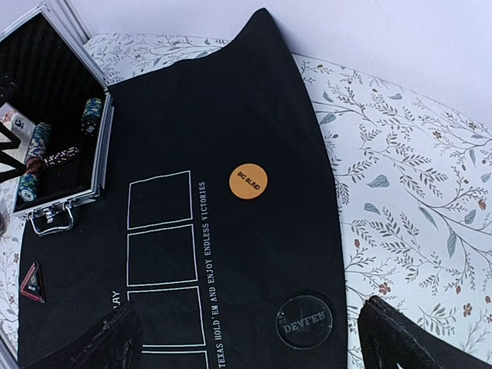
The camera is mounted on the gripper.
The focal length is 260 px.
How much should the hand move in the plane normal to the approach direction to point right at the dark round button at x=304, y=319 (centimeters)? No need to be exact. right by 6cm and down by 15cm
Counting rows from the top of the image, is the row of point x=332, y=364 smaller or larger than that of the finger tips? larger
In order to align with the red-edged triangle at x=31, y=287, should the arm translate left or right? left
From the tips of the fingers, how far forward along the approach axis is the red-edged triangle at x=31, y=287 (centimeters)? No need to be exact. 14cm
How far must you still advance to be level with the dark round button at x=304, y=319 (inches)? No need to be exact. 4in
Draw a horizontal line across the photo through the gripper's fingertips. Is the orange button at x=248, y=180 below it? no
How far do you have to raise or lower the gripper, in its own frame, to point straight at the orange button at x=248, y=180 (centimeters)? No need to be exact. down by 5cm
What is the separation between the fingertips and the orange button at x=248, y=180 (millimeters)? 244mm
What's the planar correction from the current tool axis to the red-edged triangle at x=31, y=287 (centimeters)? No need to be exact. left by 35cm and down by 19cm
